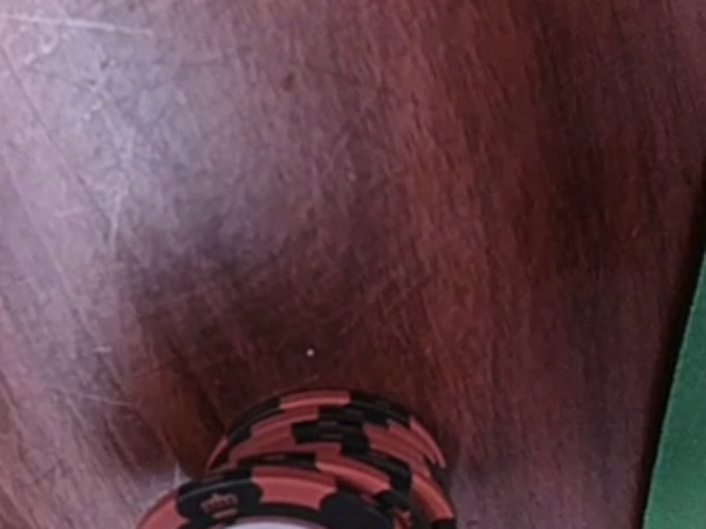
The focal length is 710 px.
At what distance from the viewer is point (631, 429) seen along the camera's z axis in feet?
0.369

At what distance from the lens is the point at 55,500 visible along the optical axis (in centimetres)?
10.9

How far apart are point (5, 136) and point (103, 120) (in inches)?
0.60

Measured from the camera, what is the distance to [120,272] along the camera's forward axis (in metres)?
0.098

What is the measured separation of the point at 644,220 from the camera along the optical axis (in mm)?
101

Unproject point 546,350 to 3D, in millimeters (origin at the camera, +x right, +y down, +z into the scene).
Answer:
(30, 13, 106)

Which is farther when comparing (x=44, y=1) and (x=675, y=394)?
(x=675, y=394)

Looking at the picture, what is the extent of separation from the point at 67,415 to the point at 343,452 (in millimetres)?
46

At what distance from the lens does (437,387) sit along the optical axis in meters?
0.107

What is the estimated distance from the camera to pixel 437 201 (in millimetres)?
98

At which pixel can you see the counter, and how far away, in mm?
(24, 42), 87 mm

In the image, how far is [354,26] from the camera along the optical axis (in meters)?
0.090

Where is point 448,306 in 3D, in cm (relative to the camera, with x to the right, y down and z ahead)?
(1.4, 0.6, 10.3)

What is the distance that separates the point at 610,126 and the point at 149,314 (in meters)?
0.072

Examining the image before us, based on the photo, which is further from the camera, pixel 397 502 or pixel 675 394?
pixel 675 394

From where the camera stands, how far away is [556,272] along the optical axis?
103 millimetres
